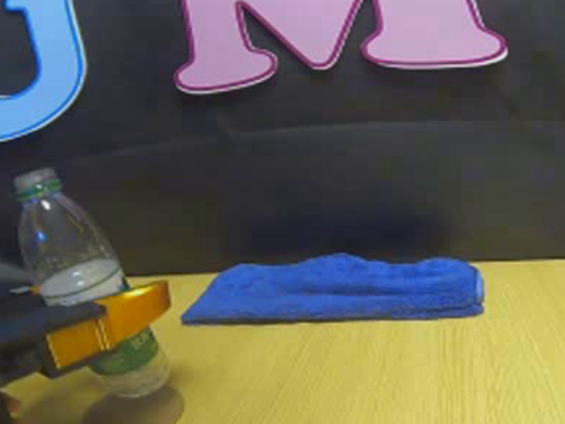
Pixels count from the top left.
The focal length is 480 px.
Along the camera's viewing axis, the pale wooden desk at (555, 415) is 28.5 cm out.
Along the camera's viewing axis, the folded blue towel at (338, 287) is 56.4 cm out.
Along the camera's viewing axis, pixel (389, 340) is 46.1 cm out.
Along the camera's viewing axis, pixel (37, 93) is 61.7 cm out.
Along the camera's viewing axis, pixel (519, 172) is 54.4 cm out.
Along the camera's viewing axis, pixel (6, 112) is 61.5 cm out.
